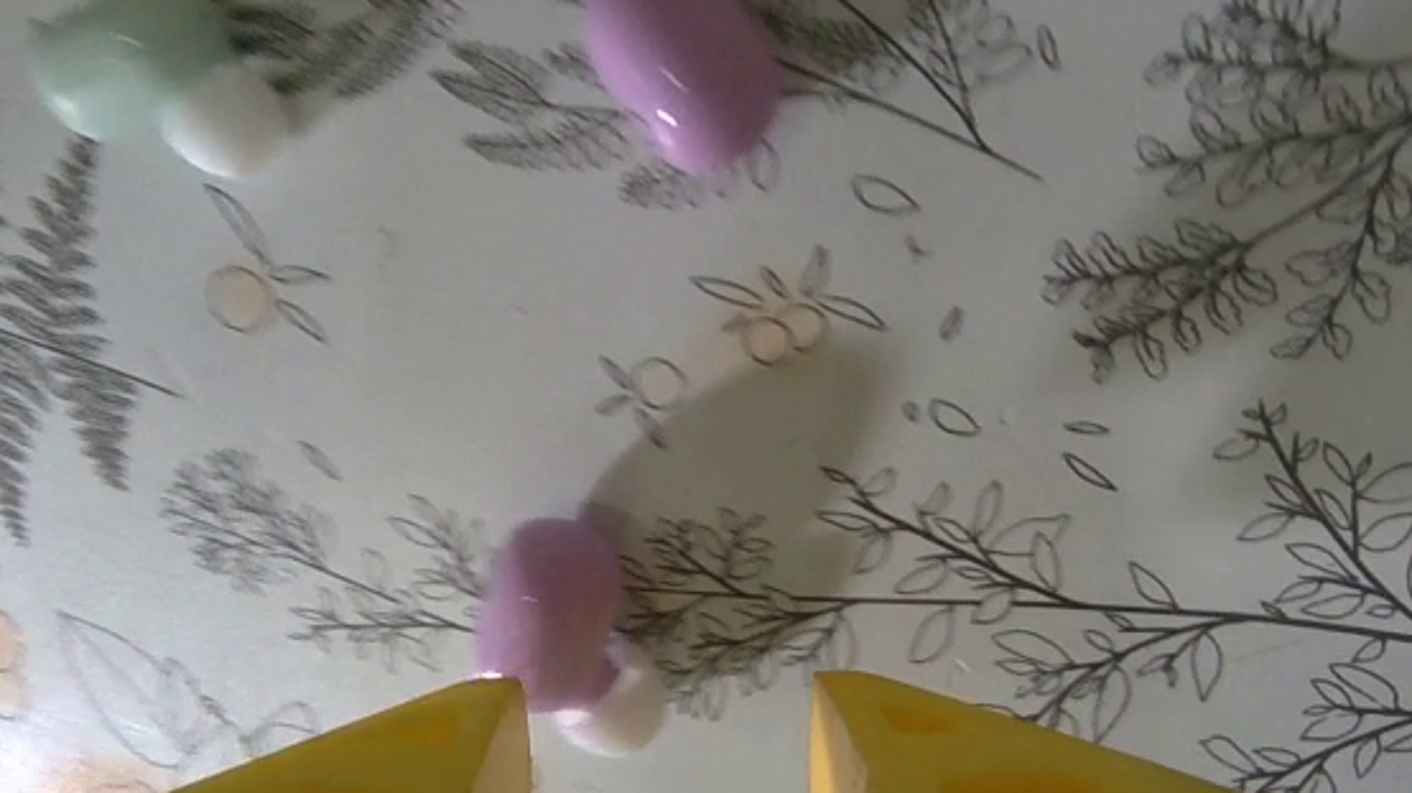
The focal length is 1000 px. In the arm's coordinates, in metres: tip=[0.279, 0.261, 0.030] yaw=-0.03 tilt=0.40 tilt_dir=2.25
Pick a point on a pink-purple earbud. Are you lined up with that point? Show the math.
Pink-purple earbud: at (681, 52)
Going straight down, the gripper lands at: (713, 639)
Gap right in the image ≈ 0.001 m
Gap up in the image ≈ 0.062 m
Image right, in the arm's axes = (cos(yaw), sin(yaw)) = (cos(-0.03), sin(-0.03)) = (1.000, -0.030)
Image up, in the arm's axes = (-sin(yaw), cos(yaw)) = (0.030, 1.000)
Move = gap right × image right + gap up × image up = 0.001 × (1.000, -0.030) + 0.062 × (0.030, 1.000) = (0.003, 0.062) m
Goal = tip + move = (0.279, 0.261) + (0.003, 0.062) = (0.282, 0.323) m
Distance to move = √(0.003² + 0.062²) = 0.062 m
Lined up (within 0.02 m)? 0.062 ≥ 0.02, so no
